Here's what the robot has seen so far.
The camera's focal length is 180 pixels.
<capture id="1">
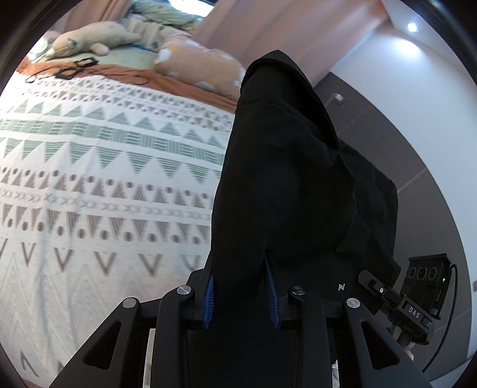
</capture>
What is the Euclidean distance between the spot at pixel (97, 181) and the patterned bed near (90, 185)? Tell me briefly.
It comes to 1.8cm.
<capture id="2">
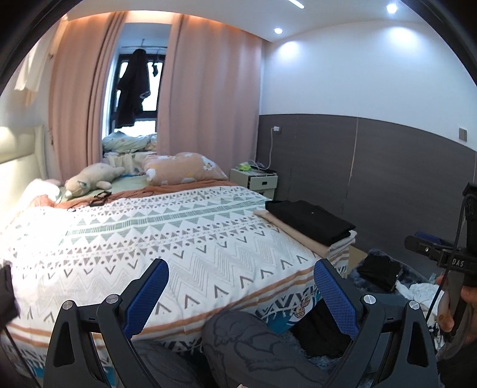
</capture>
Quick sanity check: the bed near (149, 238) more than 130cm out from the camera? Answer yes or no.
no
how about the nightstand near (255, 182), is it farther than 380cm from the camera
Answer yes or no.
no
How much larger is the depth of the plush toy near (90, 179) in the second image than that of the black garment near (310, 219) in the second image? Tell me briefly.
38.6cm farther.
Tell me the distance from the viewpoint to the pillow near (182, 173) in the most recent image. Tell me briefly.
It's 135.6cm away.
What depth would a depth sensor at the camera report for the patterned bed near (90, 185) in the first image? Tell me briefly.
Roughly 25.7cm from the viewpoint.
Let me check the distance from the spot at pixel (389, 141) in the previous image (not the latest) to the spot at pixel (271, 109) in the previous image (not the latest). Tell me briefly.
About 154.0cm apart.
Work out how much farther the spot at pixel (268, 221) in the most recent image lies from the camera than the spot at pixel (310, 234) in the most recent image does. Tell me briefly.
Around 20.5cm deeper.
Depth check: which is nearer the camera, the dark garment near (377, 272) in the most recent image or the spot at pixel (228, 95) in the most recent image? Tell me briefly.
The dark garment near (377, 272) in the most recent image is closer to the camera.
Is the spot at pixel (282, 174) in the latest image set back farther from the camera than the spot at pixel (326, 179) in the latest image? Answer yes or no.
yes
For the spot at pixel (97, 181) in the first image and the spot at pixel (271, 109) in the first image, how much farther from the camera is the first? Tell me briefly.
By about 16.4cm.
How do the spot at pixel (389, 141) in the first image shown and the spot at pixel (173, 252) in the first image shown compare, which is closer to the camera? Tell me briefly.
That's the spot at pixel (173, 252) in the first image shown.
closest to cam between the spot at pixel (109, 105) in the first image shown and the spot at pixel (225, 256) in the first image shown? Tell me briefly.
It's the spot at pixel (225, 256) in the first image shown.
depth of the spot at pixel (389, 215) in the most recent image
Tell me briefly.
The depth is 111.1cm.
